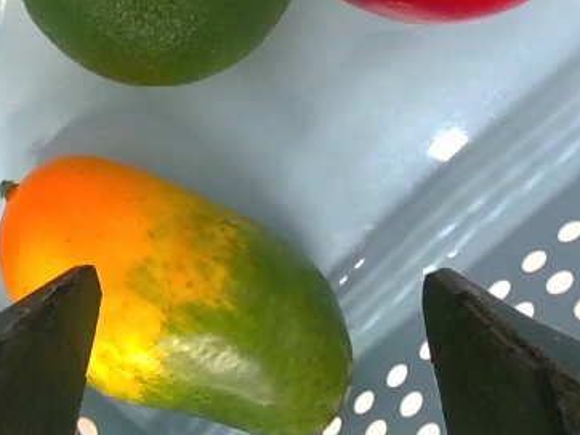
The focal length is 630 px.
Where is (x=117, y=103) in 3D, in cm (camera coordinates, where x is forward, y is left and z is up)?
(19.9, 5.6, 3.7)

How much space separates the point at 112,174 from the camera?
0.18 metres

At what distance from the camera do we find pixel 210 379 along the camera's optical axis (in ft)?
0.58

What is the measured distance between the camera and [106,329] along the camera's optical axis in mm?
171

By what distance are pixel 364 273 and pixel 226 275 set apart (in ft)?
0.22

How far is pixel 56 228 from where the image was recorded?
17.2cm

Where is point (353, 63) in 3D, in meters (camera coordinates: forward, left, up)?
(0.204, -0.020, 0.050)

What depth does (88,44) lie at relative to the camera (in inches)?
5.62

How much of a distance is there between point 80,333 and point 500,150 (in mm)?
152

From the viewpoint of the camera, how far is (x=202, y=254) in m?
0.18

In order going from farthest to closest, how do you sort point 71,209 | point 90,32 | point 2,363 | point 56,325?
point 71,209 > point 90,32 > point 56,325 > point 2,363

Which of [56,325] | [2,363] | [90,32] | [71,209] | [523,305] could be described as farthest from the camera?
[523,305]

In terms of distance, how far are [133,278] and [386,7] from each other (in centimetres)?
9.6

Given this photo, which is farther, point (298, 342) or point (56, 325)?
point (298, 342)

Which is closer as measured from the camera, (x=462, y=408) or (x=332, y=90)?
(x=462, y=408)

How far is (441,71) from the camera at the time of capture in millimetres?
208

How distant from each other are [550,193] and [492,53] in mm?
54

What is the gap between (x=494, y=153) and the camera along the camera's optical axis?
21.8 cm

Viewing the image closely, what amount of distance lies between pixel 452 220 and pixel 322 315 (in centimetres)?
6.2

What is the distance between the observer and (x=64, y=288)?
0.13 meters

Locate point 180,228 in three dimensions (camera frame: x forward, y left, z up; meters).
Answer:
(0.178, 0.032, -0.003)

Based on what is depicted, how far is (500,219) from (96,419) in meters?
0.16
